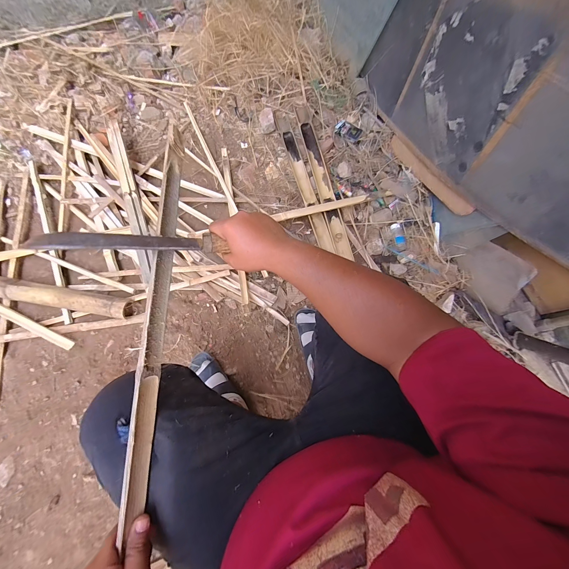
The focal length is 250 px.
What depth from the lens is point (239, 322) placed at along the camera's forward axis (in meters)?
0.817

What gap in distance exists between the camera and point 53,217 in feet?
3.259

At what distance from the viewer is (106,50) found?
1.220 meters

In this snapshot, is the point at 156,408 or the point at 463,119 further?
the point at 463,119

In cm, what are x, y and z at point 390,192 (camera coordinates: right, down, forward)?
(39.0, -34.0, 91.1)

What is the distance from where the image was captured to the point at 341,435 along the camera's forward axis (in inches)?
14.41

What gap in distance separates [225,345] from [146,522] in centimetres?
50.7

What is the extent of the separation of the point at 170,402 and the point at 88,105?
1402mm

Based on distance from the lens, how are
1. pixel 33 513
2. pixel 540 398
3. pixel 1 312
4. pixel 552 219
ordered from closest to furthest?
pixel 540 398
pixel 552 219
pixel 33 513
pixel 1 312

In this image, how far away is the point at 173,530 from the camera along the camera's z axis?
32.2 cm

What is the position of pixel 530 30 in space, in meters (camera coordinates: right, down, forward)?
(0.533, -0.552, 0.537)

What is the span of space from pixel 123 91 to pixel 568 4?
1.480 meters

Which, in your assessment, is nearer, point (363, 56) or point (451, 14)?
point (451, 14)

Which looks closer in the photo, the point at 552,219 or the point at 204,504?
the point at 204,504

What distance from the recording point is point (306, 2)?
1235 millimetres

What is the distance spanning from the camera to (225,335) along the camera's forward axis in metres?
0.811

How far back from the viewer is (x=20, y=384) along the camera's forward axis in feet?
2.550

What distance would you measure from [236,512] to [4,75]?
1.988 metres

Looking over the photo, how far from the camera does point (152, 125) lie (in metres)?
1.119

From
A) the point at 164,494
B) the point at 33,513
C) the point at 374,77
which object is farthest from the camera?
the point at 374,77

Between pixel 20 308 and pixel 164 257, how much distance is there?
34.31 inches

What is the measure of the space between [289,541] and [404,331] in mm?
241

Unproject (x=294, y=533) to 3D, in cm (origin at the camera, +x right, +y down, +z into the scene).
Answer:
(1.0, 24.6, 24.4)
